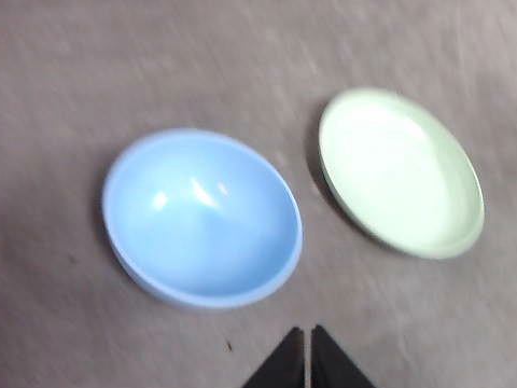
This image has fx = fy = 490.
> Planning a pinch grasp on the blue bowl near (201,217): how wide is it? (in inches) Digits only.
5.5
